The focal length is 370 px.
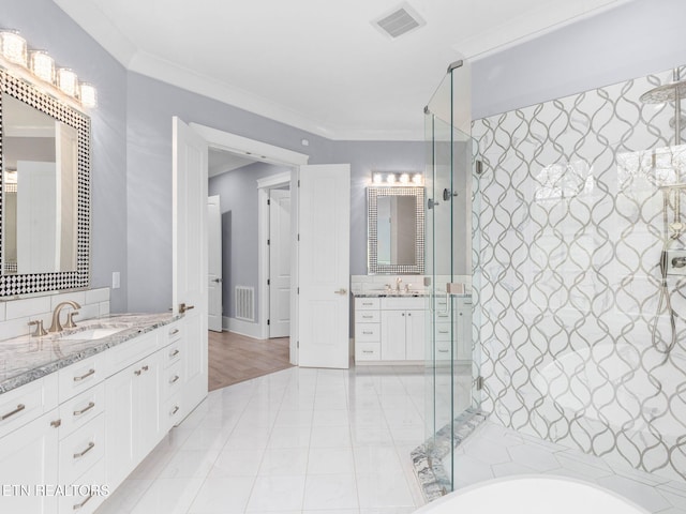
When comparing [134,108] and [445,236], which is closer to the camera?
[445,236]

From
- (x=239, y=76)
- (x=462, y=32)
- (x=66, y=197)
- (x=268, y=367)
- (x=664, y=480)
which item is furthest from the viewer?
(x=268, y=367)

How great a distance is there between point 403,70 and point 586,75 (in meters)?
1.44

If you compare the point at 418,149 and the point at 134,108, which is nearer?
the point at 134,108

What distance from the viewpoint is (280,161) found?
4066 mm

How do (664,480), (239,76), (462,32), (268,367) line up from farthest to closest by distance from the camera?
(268,367)
(239,76)
(462,32)
(664,480)

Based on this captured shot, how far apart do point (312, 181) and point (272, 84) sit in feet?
3.64

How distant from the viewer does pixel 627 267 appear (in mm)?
1870

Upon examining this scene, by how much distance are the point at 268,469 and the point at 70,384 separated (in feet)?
3.96

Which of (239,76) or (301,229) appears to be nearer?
(239,76)

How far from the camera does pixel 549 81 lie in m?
2.41

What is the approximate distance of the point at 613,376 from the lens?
6.40ft

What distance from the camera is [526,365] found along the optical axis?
2365 millimetres

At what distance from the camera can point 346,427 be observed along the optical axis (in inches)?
107

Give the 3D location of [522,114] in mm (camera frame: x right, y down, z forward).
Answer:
(1140, -909, 2367)

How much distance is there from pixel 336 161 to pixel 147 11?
2661mm

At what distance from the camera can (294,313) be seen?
14.1 ft

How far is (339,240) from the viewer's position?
4.18 metres

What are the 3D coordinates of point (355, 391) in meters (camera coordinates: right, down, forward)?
(0.12, 1.26, 3.49)

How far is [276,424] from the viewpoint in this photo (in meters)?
2.77

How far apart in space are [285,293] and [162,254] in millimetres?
2903

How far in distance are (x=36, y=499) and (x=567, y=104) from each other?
299 cm

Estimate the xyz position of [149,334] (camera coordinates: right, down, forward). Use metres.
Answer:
(-1.09, 0.44, 2.10)
